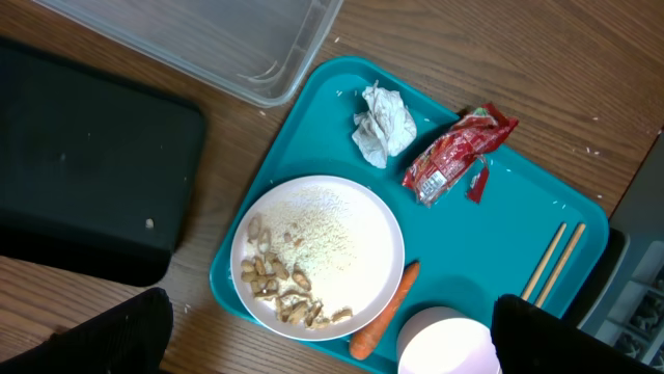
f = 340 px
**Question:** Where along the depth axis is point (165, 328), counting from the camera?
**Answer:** About 0.093 meters.

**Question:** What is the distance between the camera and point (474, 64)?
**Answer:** About 0.369 meters.

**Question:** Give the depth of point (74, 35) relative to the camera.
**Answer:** About 0.313 meters.

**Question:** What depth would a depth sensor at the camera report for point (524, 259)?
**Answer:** About 0.414 meters.

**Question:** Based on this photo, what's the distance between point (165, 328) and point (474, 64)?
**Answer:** About 0.384 meters.

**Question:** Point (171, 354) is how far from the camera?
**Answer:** About 0.377 meters.

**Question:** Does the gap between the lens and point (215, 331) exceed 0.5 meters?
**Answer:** No.

